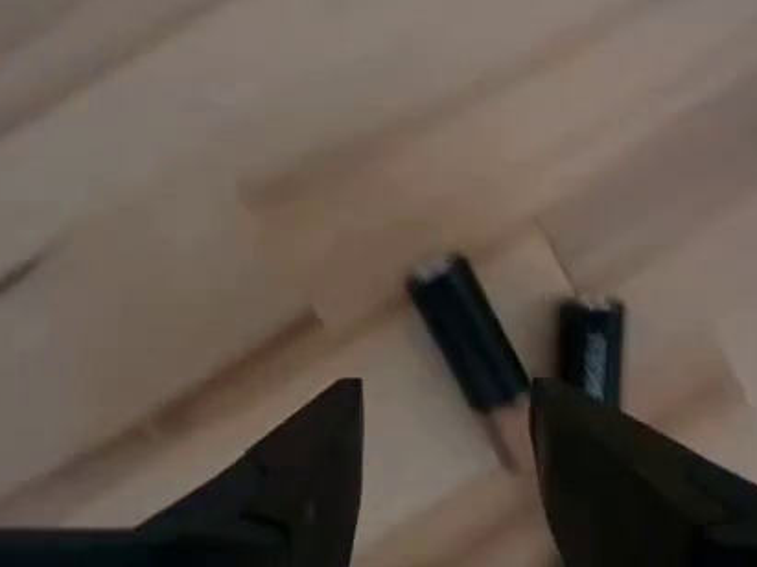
For the tool to point directly at the small black-and-copper cylindrical battery near [446, 289], does it move up or down in the camera picture?
Up
distance from camera to the small black-and-copper cylindrical battery near [446, 289]? Roughly is fine. Don't use digits.
One hundred twenty-two millimetres
How far is the small black-and-copper cylindrical battery near [446, 289] laterally from where the fingertips are? Roughly is fine. Don't use digits.
Two millimetres right
